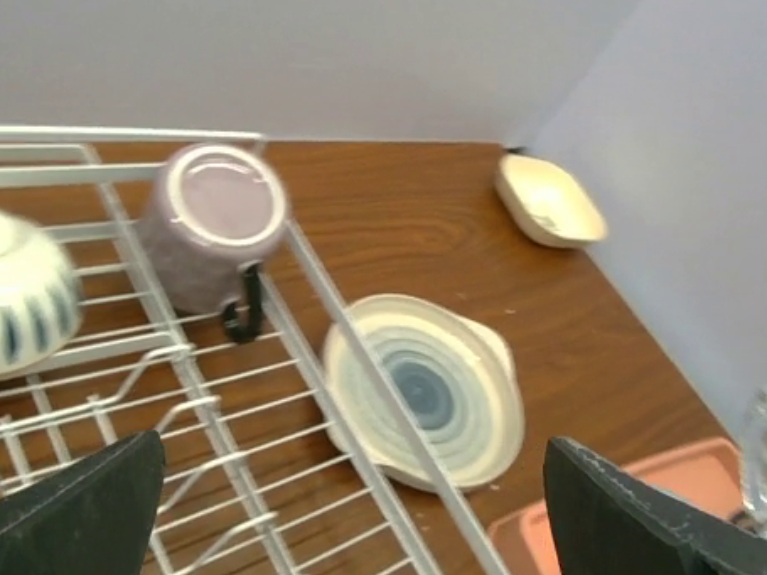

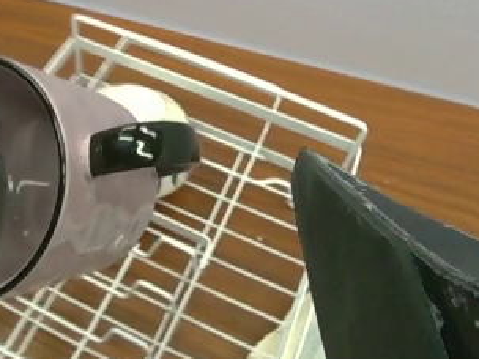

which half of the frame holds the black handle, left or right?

left

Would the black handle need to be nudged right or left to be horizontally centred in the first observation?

right

